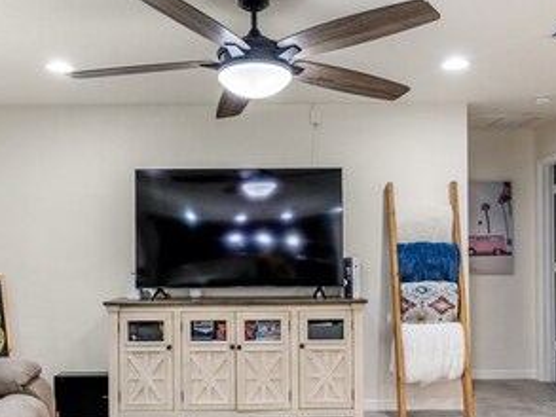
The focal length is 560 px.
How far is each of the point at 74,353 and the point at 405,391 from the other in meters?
2.65

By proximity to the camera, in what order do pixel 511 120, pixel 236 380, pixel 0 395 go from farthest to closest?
pixel 511 120
pixel 236 380
pixel 0 395

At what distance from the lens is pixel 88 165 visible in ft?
14.9

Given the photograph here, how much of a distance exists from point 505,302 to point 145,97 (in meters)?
3.85

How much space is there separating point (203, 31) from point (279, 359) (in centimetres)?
248

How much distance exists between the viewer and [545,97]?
441 cm

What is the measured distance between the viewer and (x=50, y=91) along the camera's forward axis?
13.6ft

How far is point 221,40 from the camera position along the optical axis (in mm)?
2392

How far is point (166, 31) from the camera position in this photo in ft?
9.88

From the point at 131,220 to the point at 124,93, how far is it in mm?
1011

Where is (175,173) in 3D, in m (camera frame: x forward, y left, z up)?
(4.35, 0.80, 0.26)

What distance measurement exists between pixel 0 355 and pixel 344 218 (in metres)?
2.93

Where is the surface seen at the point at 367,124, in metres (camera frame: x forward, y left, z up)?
(4.60, -0.72, 0.67)

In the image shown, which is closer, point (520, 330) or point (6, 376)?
point (6, 376)

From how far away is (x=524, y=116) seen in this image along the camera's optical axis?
5013 millimetres

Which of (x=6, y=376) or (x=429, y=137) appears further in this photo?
(x=429, y=137)

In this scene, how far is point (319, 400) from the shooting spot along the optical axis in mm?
3953

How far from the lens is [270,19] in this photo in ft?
9.48

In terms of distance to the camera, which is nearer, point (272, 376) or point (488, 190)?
point (272, 376)

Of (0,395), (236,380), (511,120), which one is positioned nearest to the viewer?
(0,395)

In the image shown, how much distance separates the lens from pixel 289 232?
4334 millimetres

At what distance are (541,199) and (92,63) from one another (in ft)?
14.0

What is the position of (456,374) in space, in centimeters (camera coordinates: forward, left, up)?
(413, -134, -126)
